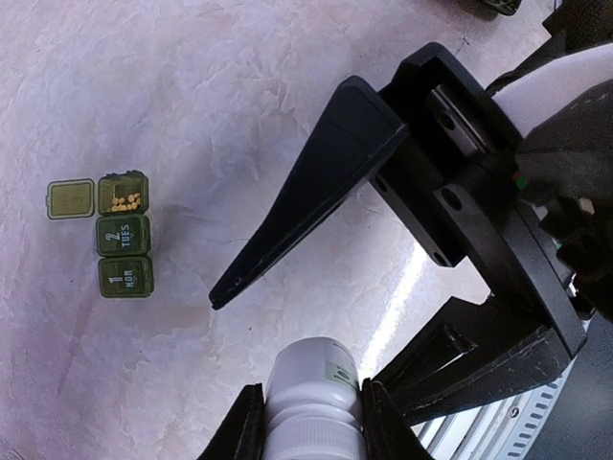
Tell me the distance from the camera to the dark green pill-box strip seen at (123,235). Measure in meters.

0.21 metres

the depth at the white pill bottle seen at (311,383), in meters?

0.08 metres

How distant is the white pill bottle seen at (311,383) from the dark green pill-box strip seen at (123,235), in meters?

0.19 metres

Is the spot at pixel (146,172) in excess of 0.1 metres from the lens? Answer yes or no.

Yes

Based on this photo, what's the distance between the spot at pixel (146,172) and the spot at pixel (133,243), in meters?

0.06 metres

